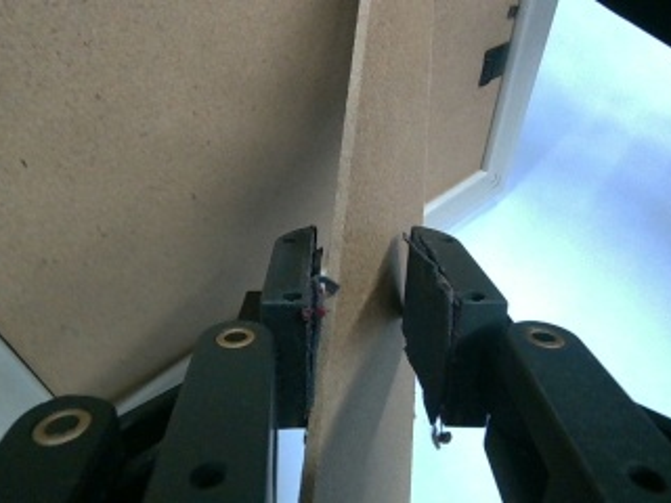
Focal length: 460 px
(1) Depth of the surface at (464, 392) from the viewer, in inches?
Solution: It's roughly 3.0 inches from the lens.
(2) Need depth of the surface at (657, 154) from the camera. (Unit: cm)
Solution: It's about 31.7 centimeters away.
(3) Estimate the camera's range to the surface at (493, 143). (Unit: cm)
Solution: The camera is 24.2 centimeters from the surface at (493, 143).
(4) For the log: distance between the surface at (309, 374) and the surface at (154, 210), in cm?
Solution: Somewhere around 9.2 centimeters.
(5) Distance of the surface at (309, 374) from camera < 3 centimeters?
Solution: no
